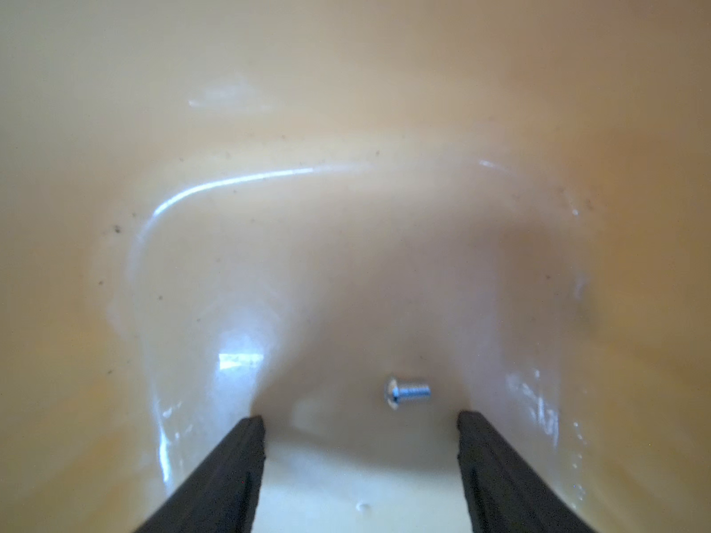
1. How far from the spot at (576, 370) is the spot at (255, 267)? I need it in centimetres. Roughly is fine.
around 11 centimetres
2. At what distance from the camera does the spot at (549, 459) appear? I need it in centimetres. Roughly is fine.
around 10 centimetres
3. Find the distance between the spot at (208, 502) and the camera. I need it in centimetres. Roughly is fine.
around 6 centimetres
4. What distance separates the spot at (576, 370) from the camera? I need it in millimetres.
around 97 millimetres
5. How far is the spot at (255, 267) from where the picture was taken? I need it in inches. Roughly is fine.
around 4 inches
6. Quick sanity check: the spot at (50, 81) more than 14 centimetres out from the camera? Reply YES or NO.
NO
